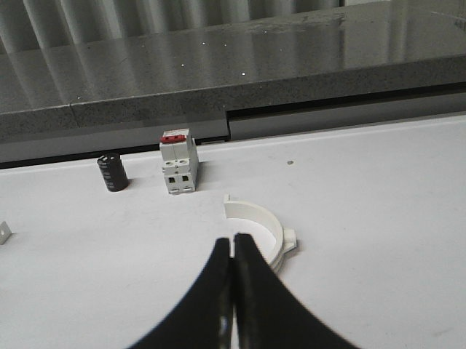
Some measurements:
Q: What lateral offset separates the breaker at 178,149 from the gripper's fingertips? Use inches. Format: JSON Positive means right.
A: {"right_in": -2.8}
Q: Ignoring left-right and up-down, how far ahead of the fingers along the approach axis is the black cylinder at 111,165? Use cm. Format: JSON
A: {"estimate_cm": 34.9}
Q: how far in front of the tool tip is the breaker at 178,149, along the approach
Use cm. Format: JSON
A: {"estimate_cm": 33.4}
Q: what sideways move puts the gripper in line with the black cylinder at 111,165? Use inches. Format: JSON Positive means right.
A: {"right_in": -6.5}
